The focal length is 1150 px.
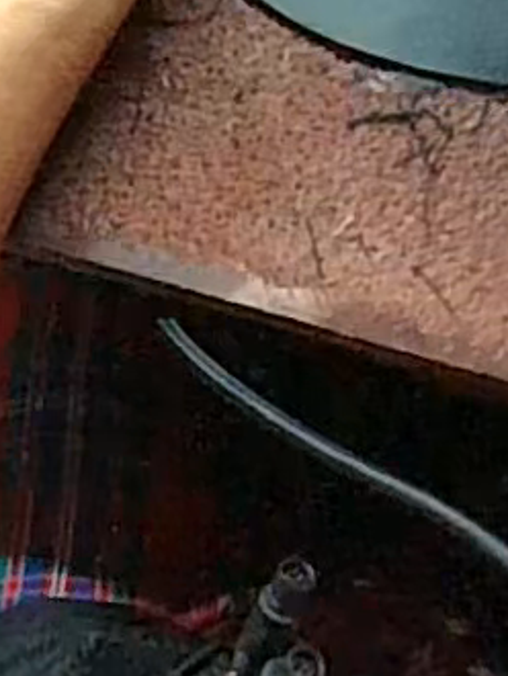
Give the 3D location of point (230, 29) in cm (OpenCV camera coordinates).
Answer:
(-0.6, -8.3, 30.6)

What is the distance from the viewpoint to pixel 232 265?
0.297 metres

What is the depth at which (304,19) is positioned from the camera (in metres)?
0.307

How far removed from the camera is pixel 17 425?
521 mm

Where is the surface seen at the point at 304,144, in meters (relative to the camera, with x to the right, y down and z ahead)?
(0.013, -0.051, 0.303)

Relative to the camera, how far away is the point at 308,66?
0.306 m

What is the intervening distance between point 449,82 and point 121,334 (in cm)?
25.4

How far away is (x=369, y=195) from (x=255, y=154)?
3.2 cm

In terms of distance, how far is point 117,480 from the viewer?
50.4cm

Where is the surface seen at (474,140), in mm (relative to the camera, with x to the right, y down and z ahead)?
(58, -53, 305)

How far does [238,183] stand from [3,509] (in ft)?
0.852

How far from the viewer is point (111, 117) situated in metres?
0.301

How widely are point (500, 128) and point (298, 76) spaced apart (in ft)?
0.183

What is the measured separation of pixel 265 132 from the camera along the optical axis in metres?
0.303

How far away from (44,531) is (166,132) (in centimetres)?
25.0

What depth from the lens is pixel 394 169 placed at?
0.303 meters

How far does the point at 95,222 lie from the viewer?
0.974 feet

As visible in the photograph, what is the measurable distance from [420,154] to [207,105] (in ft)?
0.190
